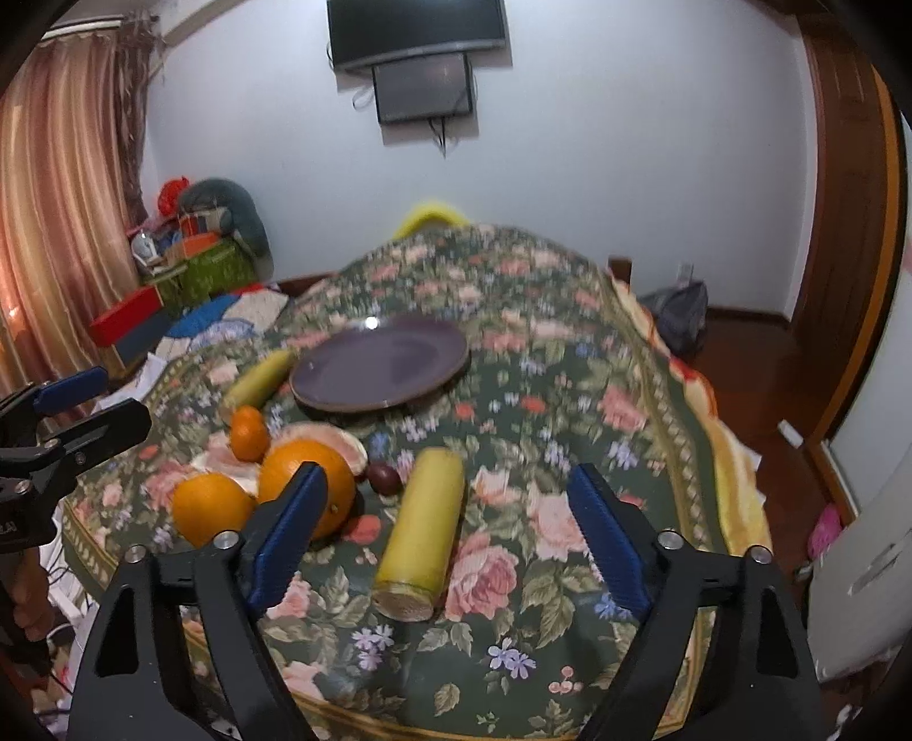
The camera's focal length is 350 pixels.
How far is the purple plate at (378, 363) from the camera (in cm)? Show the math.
True size: about 19.2 cm
Edges: (292, 391), (463, 334)
Size in pixels = sqrt((463 - 292)^2 + (391 - 334)^2) = 180 px
Distance = focal length * true size / size in pixels = 350 * 19.2 / 180 = 37.3 cm
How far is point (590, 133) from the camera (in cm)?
113.2
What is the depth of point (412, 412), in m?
0.309
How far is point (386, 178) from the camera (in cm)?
137.2
